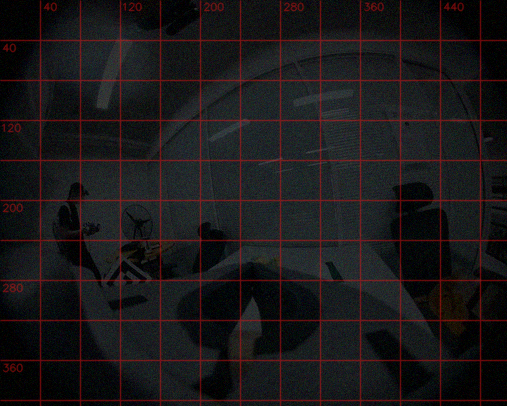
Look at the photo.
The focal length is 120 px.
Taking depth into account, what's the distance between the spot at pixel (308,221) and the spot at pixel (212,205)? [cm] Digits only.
91.8
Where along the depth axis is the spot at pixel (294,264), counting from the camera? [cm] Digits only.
64.3
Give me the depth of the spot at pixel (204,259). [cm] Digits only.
104.0
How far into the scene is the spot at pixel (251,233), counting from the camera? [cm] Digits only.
103.1
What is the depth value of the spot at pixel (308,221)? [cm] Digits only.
81.7
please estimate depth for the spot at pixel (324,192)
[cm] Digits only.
75.3
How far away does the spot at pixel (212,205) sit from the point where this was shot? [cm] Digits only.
120.8
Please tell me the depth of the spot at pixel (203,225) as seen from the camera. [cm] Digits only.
109.5
